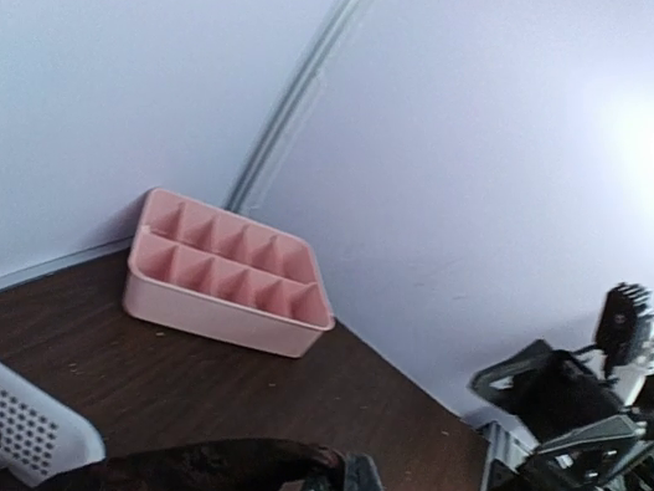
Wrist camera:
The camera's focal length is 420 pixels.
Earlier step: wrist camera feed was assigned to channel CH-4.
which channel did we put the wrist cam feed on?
CH-4
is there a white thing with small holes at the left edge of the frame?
Yes
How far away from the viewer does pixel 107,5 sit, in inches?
14.2 inches.
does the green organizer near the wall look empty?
The organizer is pink, not green, and its compartments look empty.
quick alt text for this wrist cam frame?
Pink divided tray on dark wood surface
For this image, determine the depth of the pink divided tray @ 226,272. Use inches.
25.0 inches.
